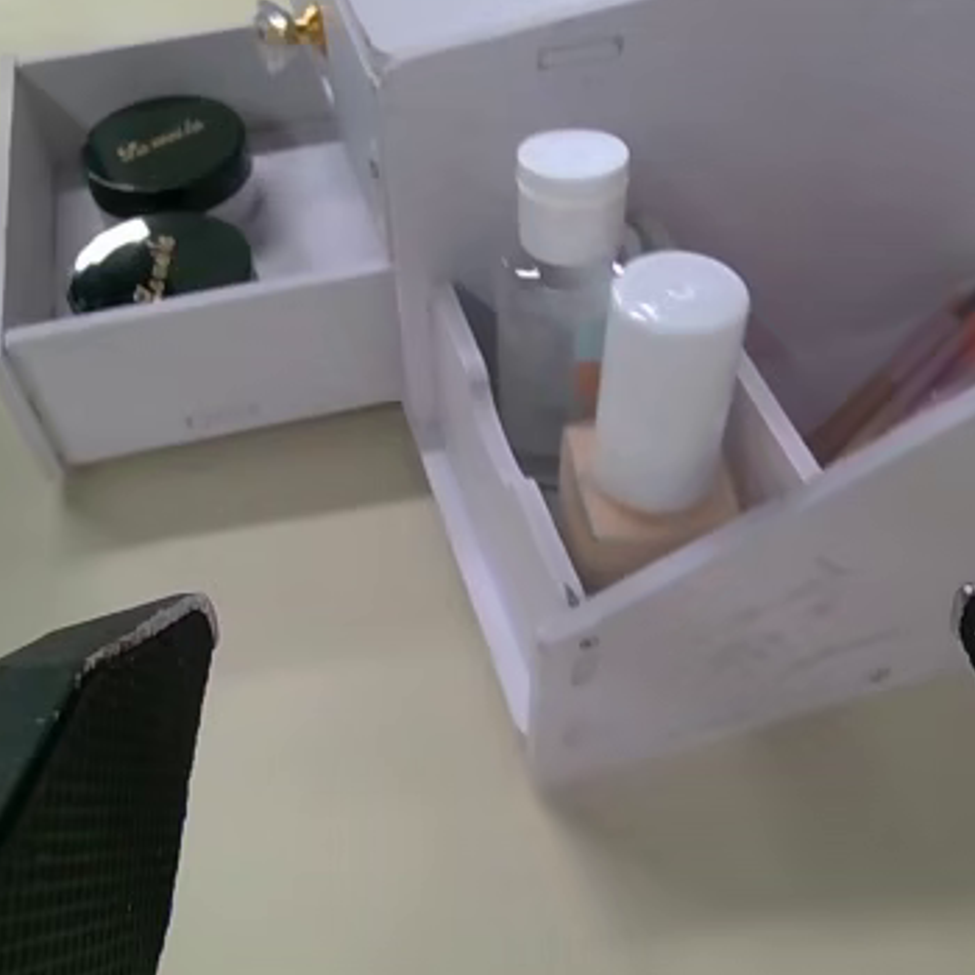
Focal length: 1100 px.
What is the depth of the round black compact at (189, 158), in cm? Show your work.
Real span ≈ 5.2 cm
Edges: (84, 158), (249, 158)
Span in the image = 249 - 84 = 165 px
Distance from the camera = focal length × real span / span in the image = 1100 × 5.2 / 165 = 34.7 cm
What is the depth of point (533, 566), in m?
0.231
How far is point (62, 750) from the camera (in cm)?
6.9
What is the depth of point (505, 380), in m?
0.259
